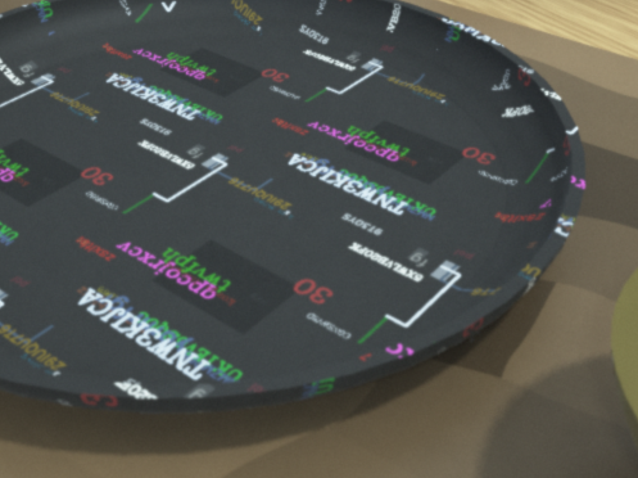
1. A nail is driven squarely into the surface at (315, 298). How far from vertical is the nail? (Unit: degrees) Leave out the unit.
0
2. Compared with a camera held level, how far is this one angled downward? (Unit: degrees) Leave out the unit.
38
